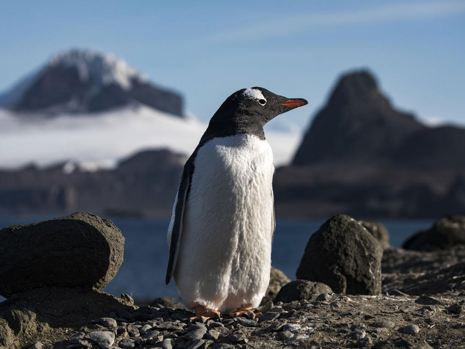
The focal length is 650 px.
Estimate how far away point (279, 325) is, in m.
5.902
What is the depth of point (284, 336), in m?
5.695
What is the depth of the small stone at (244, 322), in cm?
617.6
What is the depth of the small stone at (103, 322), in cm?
644.5
